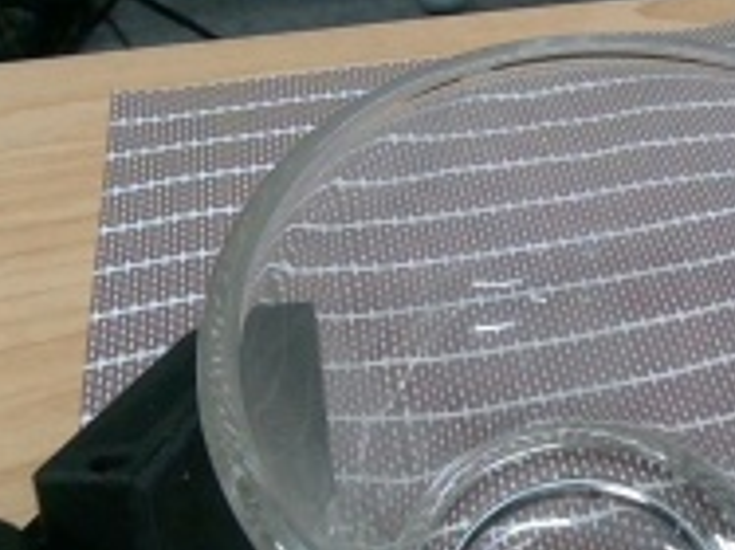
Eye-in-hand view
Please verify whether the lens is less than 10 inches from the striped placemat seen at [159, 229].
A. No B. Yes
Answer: B
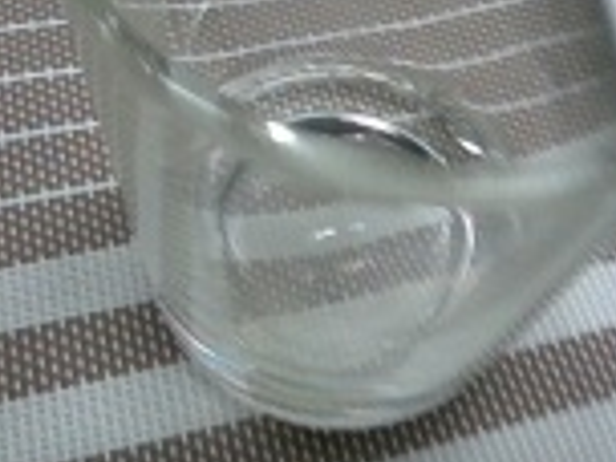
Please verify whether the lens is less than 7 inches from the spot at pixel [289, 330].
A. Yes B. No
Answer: A
